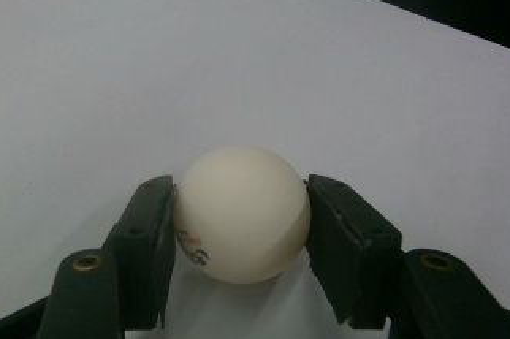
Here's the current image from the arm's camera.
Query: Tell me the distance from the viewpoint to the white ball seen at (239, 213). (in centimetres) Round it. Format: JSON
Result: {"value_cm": 7}
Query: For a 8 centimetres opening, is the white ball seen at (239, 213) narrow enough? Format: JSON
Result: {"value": true}
